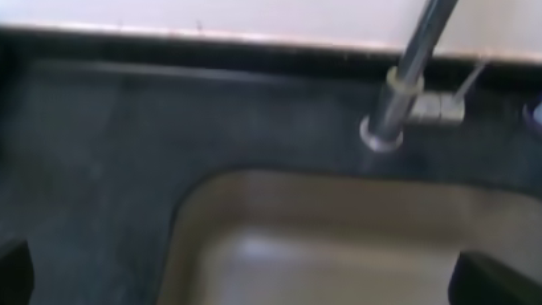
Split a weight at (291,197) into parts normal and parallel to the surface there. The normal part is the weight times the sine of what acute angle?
69 degrees
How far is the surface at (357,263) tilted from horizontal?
7 degrees
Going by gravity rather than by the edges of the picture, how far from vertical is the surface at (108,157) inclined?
90 degrees
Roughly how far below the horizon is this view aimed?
56 degrees
